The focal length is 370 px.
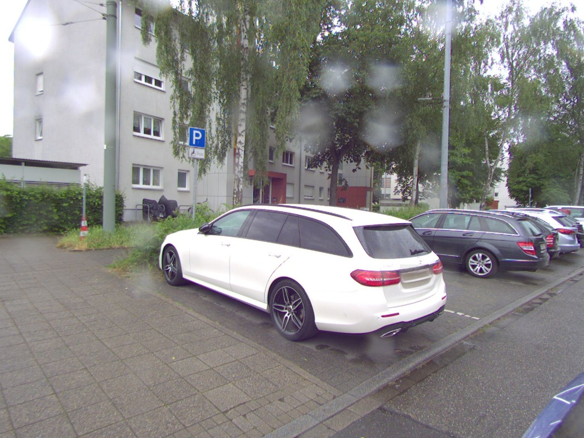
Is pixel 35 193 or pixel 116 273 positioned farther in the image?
pixel 35 193

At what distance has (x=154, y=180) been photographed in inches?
803

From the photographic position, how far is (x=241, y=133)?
12.9 meters

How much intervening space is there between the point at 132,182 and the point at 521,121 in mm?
28703

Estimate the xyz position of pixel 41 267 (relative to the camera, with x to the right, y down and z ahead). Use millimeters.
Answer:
(-4728, 891, 6750)

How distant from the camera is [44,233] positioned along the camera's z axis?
11.6m

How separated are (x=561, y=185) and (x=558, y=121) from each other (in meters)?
37.6

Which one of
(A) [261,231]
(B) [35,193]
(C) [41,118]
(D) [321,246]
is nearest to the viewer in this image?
(D) [321,246]

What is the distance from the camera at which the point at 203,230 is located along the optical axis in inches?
222

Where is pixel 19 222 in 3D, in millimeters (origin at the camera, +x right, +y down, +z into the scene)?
(-8565, 118, 11168)

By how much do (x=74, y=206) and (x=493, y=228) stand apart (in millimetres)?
12427

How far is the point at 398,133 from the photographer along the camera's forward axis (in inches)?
938

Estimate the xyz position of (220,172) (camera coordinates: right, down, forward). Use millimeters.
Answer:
(-4241, -2637, 21759)

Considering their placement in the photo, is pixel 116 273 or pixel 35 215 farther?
pixel 35 215

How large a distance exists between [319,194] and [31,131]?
24.4 metres

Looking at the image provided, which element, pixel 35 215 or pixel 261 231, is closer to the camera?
pixel 261 231

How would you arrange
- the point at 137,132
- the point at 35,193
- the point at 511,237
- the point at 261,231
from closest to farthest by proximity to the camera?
the point at 261,231 < the point at 511,237 < the point at 35,193 < the point at 137,132

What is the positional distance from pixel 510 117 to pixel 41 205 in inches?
1137

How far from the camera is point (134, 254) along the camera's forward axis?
23.8 ft

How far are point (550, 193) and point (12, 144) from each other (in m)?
68.5

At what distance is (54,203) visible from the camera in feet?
38.7

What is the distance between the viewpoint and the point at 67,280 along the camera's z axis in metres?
6.05

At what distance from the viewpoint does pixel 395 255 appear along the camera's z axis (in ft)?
13.0
